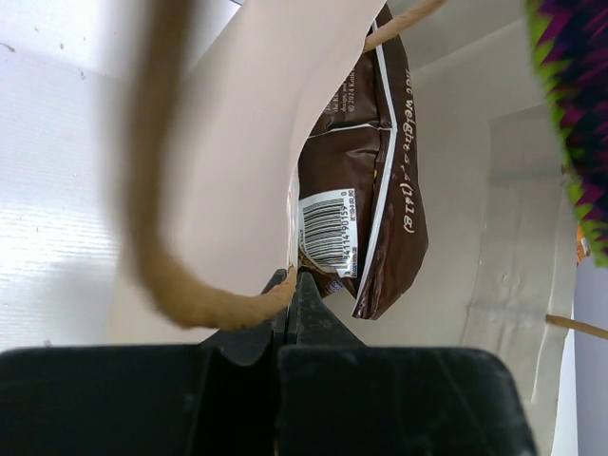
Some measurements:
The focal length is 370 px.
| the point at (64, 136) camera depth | 12.5 inches |
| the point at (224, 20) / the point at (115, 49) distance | 4.9 inches |
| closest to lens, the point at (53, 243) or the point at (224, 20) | The point at (53, 243) |
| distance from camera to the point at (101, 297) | 12.7 inches |
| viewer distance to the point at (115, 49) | 13.5 inches |
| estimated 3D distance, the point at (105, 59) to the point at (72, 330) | 9.6 inches |
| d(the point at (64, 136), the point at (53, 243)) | 3.7 inches |
